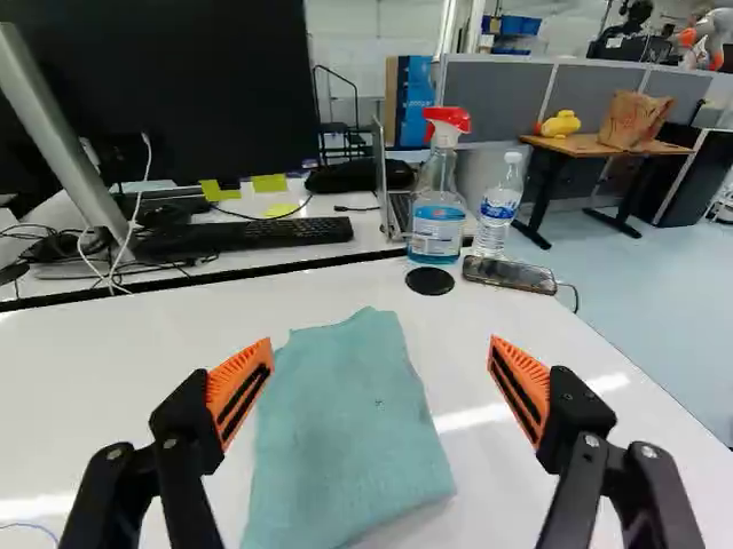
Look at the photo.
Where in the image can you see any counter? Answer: 104,366
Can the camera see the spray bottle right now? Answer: yes
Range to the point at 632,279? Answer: 177.7 centimeters
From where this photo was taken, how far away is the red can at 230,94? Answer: no red can in this image
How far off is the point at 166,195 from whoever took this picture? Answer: 86.5 centimeters
